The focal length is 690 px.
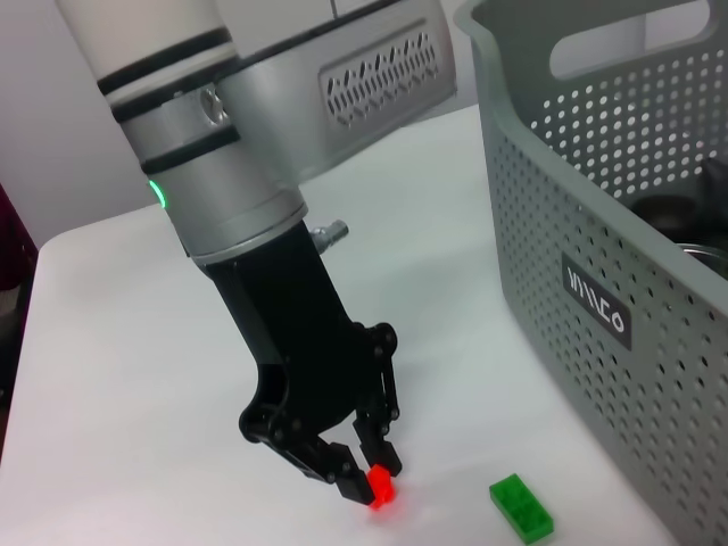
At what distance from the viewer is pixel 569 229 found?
1.009 ft

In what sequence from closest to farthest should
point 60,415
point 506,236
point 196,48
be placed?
point 196,48 < point 506,236 < point 60,415

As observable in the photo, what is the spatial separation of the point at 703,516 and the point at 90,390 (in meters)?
0.385

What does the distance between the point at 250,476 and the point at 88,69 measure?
1.554 ft

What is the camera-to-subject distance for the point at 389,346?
0.335 metres

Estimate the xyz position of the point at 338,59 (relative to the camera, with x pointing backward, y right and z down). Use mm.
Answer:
(-245, -12, -77)

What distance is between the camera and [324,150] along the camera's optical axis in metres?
0.250

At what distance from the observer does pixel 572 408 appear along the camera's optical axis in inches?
15.12

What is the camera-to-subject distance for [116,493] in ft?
1.318

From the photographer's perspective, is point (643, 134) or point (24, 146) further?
point (24, 146)

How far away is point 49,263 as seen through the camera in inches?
25.12

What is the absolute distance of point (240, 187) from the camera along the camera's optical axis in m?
0.259

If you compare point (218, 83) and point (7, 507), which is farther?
point (7, 507)

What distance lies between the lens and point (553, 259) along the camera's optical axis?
0.337 metres

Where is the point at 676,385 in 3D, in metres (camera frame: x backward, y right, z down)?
(-0.261, 0.115, 0.041)

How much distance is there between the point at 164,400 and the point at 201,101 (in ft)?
0.869

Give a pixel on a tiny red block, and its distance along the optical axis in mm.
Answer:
(381, 488), 353 mm

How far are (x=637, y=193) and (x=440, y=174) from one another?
0.193 m
